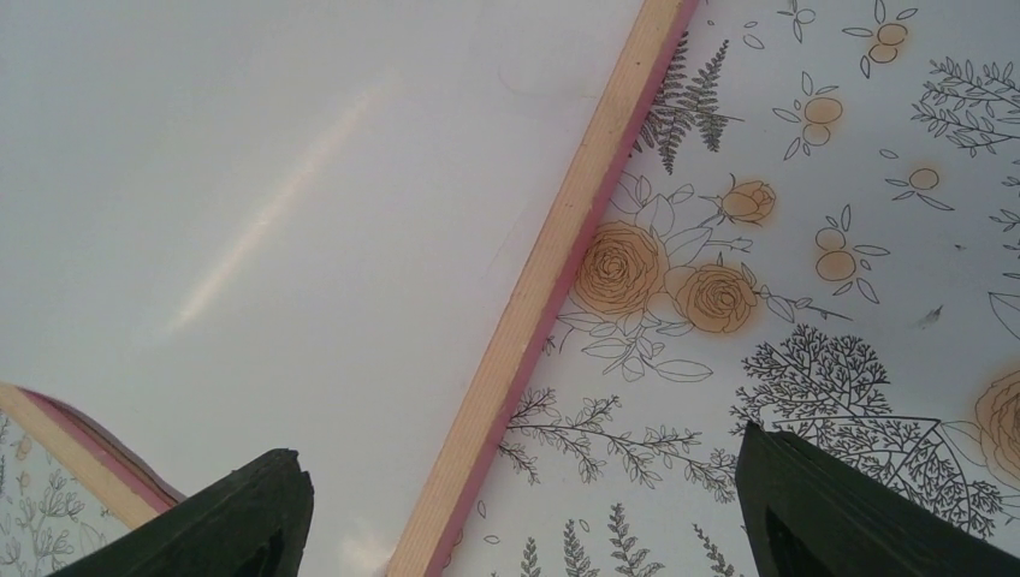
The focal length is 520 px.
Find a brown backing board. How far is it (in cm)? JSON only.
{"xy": [473, 438], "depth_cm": 20.2}
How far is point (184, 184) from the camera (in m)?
0.299
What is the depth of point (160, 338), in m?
0.285
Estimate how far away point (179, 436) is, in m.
0.270
